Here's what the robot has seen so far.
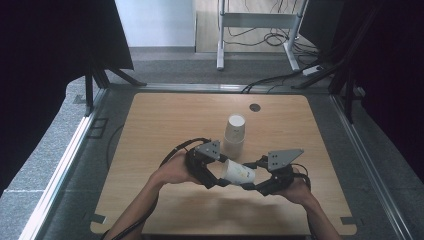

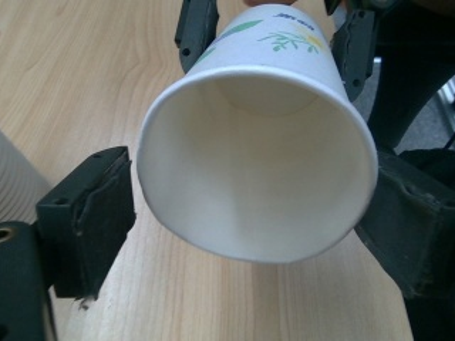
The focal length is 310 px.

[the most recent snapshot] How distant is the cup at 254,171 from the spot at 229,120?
3 centimeters

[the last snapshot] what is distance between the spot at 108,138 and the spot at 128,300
14 centimeters

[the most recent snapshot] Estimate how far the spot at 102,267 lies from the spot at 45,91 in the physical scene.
27 centimeters

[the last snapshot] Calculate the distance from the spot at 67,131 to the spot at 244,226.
23 centimeters

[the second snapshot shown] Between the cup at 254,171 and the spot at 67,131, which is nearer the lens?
the cup at 254,171

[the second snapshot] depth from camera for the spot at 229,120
15 centimeters

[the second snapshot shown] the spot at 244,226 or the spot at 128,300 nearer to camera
the spot at 244,226

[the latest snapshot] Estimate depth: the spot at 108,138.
27 centimeters

